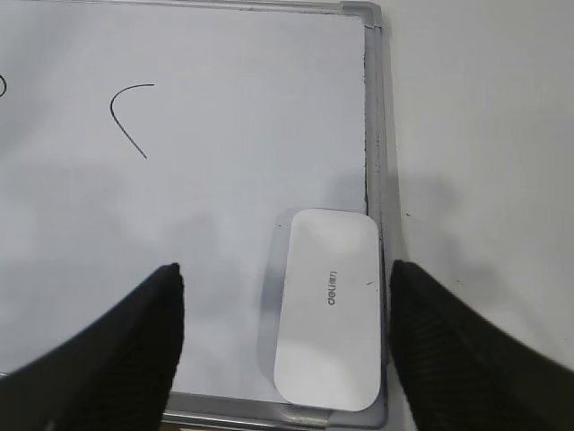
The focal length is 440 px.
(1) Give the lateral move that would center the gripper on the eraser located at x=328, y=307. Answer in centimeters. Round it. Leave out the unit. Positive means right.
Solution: 3
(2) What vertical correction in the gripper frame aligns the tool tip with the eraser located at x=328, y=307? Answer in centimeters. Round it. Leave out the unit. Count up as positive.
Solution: -10
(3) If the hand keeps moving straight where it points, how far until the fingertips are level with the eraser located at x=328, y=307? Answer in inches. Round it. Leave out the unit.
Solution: 5
